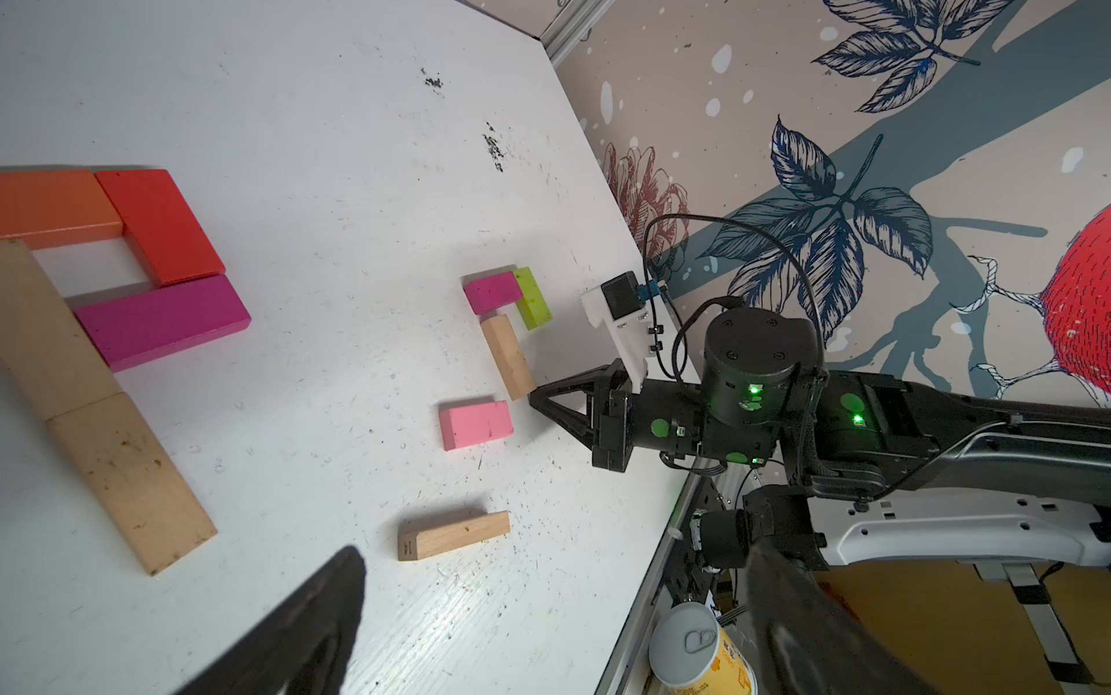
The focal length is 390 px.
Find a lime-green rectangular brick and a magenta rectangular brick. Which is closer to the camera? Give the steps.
Lime-green rectangular brick: at (534, 307), depth ≈ 41.5 cm
Magenta rectangular brick: at (144, 326), depth ≈ 19.1 cm
Compare the depths: 19.1 < 41.5
Closer to the camera: magenta rectangular brick
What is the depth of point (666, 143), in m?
0.684
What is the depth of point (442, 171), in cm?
40.5
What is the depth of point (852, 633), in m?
0.068
